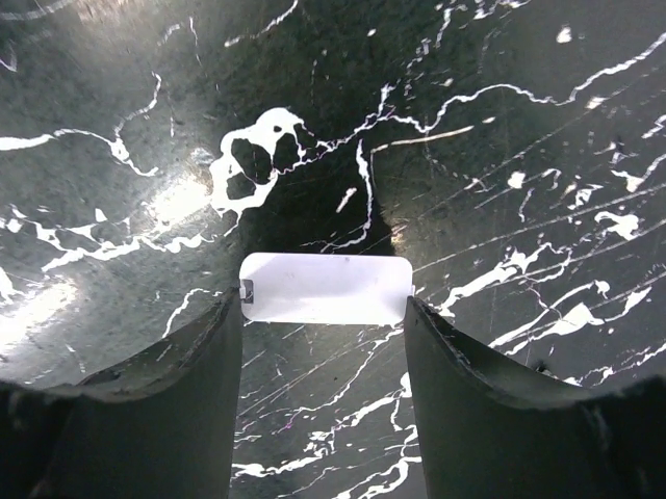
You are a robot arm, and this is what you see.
Tell me the distance between the spot at (415, 309) and the spot at (141, 447). Give it in millimetres. Use a full sentence.
The actual distance between the spot at (415, 309) and the spot at (141, 447) is close to 92 millimeters.

Along the viewing direction, how far away is the spot at (246, 406) in millimetres? Use a full sentence.
The camera is separated from the spot at (246, 406) by 110 millimeters.

distance from camera to the spot at (415, 309) in millimetres? Use a full sentence.
From where the picture was taken, the spot at (415, 309) is about 130 millimeters away.

How far back from the lens is the spot at (367, 141) in millimetres? Use a full sentence.
Looking through the camera, the spot at (367, 141) is about 141 millimeters away.

What's the as-the-crow-flies distance from the spot at (355, 89) to the spot at (196, 162) in millimetres? Reply in plain English.
Straight-line distance, the spot at (355, 89) to the spot at (196, 162): 59 millimeters.

How far does the spot at (205, 455) lie from the point of view of this shot in millimetres? Use a full sentence.
Seen from the camera, the spot at (205, 455) lies at a depth of 74 millimeters.

What's the camera's distance to the spot at (355, 89) in millimetres? Use a full sentence.
The distance from the camera to the spot at (355, 89) is 133 millimeters.

